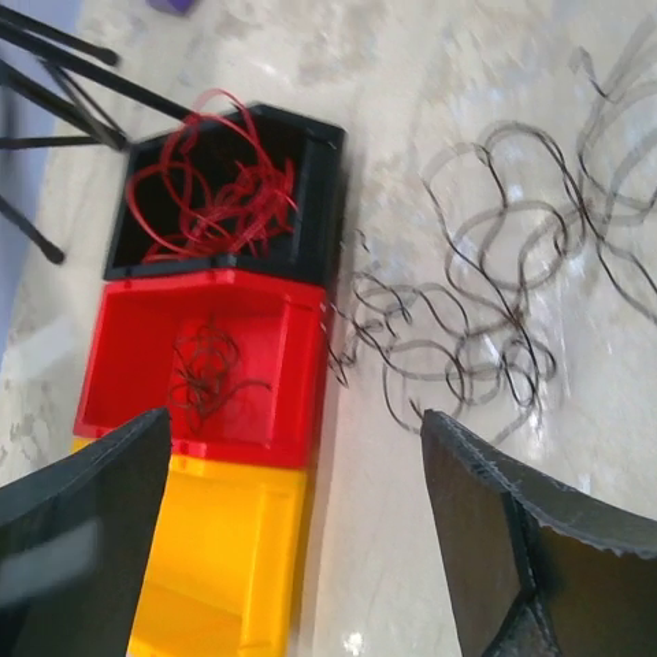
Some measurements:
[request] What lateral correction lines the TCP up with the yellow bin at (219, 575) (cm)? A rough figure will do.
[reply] left 7
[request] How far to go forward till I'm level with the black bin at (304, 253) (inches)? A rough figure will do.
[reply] 8
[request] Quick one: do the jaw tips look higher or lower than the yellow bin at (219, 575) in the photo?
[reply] higher
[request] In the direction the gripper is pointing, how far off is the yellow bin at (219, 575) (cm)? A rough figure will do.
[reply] 5
